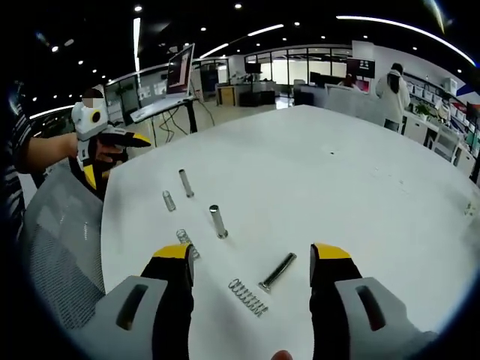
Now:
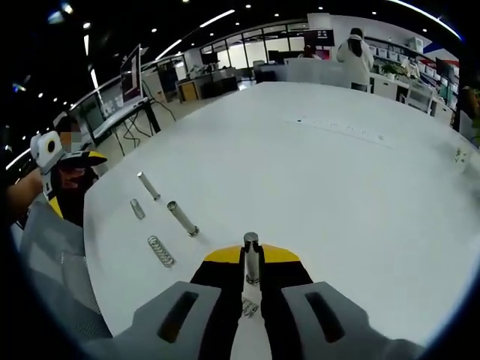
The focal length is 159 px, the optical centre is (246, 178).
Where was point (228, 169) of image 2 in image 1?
[262, 185]
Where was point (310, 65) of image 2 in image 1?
[348, 95]
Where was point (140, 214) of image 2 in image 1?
[171, 206]
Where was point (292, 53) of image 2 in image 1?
[333, 79]
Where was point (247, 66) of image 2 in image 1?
[288, 83]
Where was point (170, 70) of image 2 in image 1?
[212, 71]
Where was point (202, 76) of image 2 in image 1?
[242, 83]
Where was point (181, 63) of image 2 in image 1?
[224, 66]
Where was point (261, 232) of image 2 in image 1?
[283, 247]
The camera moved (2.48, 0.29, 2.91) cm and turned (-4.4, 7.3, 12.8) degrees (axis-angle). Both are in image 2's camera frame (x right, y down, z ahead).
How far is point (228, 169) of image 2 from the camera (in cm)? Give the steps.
Match in image 1: (262, 185)
Lens distortion: small
With the camera's turn undone = (262, 185) rotated by (4.4, -7.3, -12.8) degrees = (242, 171)
Disparity in x = 242 − 228 = 14 px
Pixels from centre = 242 − 246 = -4 px
Depth = (focal length × move right − pixels from centre × move ahead) / disparity = (159 × 2.48 − (-4) × 2.91) / 14 = (394.32 − (-11.64)) / 14 = 405.96 / 14 = 29.0 cm
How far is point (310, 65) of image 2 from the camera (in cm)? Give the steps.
Match in image 1: (348, 95)
Lens distortion: too large to triangulate
Depth ≈ 80.8 cm
